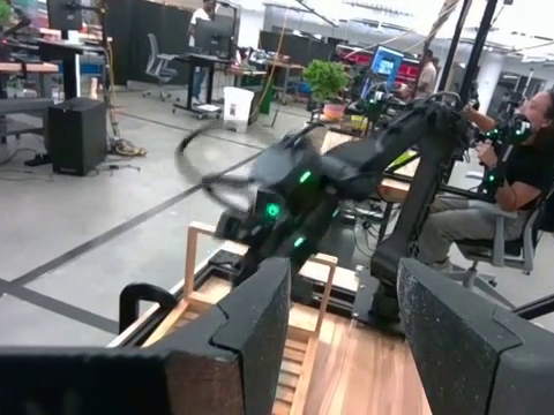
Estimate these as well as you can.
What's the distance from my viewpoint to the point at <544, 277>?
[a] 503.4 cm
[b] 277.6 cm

[b]

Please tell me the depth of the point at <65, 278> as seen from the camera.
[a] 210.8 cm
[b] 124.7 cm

[a]

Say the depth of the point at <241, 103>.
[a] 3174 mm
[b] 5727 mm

[b]

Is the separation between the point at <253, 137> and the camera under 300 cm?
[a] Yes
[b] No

[b]

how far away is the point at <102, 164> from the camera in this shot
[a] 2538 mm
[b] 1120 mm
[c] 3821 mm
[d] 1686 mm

[c]

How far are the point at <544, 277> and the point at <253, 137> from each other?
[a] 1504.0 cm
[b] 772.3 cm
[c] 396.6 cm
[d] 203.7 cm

[c]

